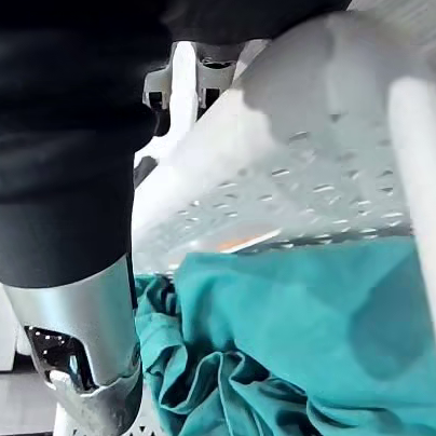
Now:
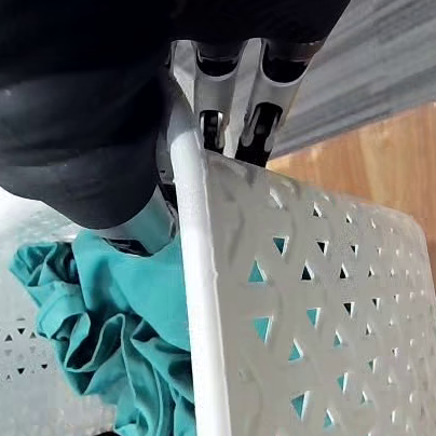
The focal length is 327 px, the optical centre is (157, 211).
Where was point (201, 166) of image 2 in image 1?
moved
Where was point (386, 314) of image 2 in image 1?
out of view
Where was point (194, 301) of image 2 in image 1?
moved
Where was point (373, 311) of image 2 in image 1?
out of view
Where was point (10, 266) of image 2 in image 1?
hidden
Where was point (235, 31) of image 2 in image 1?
on the gripper
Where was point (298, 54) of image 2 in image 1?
on the gripper
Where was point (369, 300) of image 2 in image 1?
out of view
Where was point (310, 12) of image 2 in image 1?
on the gripper
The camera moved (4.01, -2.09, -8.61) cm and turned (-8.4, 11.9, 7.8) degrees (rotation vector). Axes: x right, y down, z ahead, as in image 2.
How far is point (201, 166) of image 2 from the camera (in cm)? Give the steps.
Match in image 1: it moved, so can't triangulate
Depth by eye ~ 7.6 cm
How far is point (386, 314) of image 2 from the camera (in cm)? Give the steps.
Match in image 1: out of view, so can't triangulate
Depth by eye ~ 13.0 cm
